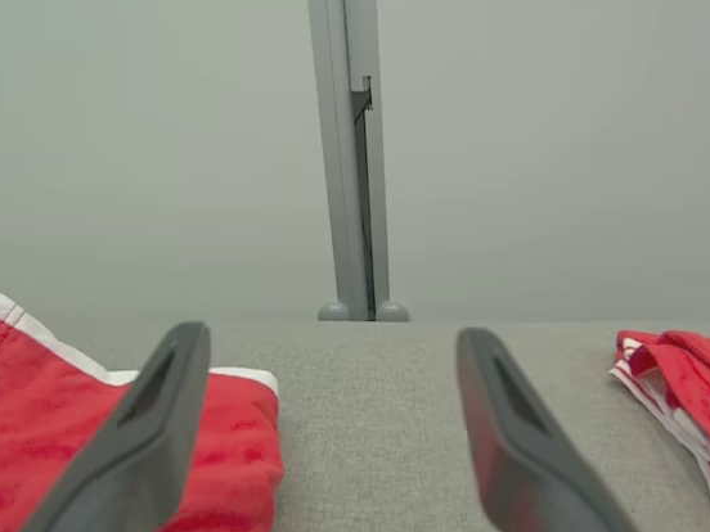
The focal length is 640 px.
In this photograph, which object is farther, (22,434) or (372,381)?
(372,381)

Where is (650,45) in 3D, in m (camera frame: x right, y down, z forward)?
(0.285, -0.213, 0.622)

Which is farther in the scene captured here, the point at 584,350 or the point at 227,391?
the point at 584,350

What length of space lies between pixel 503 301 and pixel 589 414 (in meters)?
0.424

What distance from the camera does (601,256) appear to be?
0.705 m

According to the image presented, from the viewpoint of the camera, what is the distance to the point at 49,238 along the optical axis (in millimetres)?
818

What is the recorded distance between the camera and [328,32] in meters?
0.666

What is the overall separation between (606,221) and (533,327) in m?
0.300

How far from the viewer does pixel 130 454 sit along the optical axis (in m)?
0.077

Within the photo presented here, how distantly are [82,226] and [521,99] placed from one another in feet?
1.813

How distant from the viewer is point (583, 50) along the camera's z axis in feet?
2.078

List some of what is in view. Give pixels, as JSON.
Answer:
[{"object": "garment", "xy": [35, 486]}]

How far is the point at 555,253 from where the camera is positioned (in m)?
0.713

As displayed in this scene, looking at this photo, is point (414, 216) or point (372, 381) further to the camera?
point (414, 216)

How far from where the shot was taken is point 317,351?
41.9cm

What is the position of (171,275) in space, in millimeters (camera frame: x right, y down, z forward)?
(-237, 12, 806)

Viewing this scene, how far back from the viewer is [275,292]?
2.590 ft

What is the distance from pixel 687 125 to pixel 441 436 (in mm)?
493
